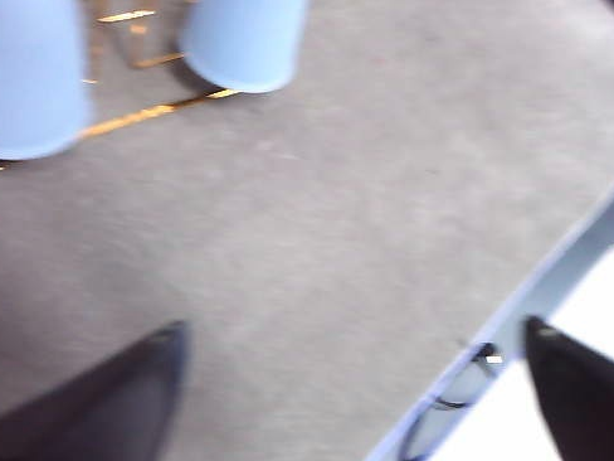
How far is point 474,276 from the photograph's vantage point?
455mm

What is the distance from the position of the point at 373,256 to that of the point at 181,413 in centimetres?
17.8

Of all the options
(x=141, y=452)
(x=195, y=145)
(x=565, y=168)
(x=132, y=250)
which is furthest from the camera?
(x=565, y=168)

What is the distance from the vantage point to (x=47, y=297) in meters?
0.342

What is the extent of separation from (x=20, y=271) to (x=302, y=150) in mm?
218

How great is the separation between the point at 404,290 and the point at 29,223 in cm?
25.3

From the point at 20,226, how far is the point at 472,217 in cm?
34.0

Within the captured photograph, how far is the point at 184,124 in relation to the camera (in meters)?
0.439

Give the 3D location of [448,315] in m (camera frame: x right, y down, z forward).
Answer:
(0.107, 0.064, 0.426)

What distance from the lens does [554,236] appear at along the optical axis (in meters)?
0.512

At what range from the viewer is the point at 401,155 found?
50.0 cm

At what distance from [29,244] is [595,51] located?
70.0 cm

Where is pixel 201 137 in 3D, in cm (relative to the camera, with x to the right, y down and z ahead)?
(-7.9, -7.0, 43.7)

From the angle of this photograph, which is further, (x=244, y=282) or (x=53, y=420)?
(x=244, y=282)

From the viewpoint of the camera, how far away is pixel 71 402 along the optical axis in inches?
3.77

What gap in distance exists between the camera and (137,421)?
11.1 cm

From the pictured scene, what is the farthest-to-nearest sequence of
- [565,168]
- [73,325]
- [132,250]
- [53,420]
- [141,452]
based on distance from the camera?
[565,168], [132,250], [73,325], [141,452], [53,420]

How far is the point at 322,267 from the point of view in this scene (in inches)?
16.21

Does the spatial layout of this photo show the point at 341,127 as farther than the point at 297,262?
Yes

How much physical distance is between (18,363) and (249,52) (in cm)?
23.4

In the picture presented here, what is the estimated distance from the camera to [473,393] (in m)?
0.423

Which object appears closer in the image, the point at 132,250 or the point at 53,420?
the point at 53,420

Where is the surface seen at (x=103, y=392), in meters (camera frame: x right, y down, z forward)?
(-0.034, 0.027, 0.100)
